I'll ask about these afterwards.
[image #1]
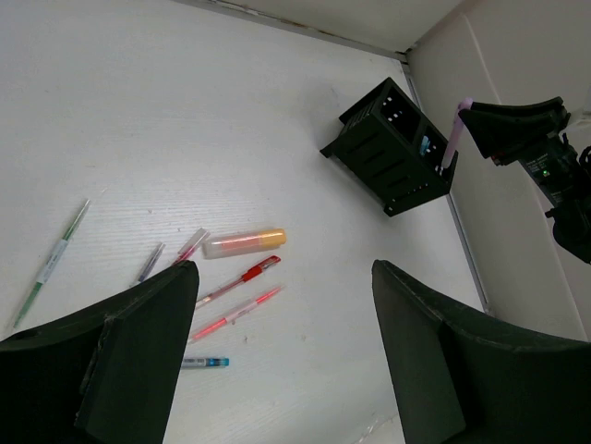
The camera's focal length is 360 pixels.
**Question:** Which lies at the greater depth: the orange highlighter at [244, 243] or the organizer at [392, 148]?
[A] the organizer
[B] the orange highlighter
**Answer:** [A] the organizer

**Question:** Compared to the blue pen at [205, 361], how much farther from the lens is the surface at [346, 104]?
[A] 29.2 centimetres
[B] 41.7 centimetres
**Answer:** [A] 29.2 centimetres

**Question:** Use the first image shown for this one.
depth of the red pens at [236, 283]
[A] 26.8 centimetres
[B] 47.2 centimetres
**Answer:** [B] 47.2 centimetres

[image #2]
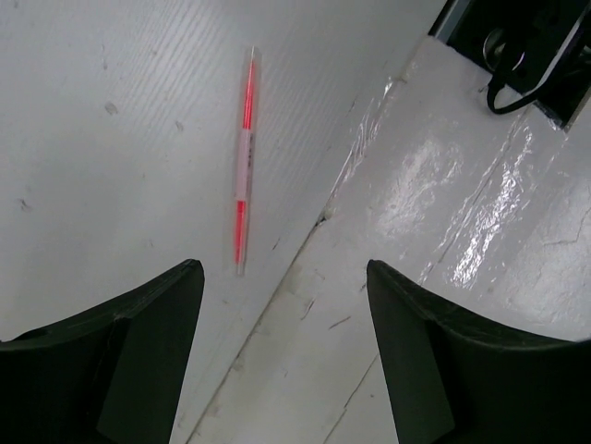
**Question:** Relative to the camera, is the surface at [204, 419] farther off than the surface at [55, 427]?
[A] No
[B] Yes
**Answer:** [B] Yes

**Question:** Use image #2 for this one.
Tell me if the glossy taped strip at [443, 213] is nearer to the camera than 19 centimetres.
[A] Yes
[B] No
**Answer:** [B] No

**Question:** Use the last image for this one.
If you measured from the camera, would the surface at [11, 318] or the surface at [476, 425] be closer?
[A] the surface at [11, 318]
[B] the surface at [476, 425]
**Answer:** [B] the surface at [476, 425]

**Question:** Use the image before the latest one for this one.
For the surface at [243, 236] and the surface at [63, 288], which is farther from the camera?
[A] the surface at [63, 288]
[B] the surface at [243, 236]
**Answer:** [B] the surface at [243, 236]

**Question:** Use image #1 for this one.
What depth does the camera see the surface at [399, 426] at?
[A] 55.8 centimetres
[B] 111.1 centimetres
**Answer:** [A] 55.8 centimetres

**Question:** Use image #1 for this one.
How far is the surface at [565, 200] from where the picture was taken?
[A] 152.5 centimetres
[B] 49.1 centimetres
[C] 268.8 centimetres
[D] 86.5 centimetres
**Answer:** [B] 49.1 centimetres

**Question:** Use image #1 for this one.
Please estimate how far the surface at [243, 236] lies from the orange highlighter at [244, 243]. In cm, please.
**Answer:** 1.0 centimetres.

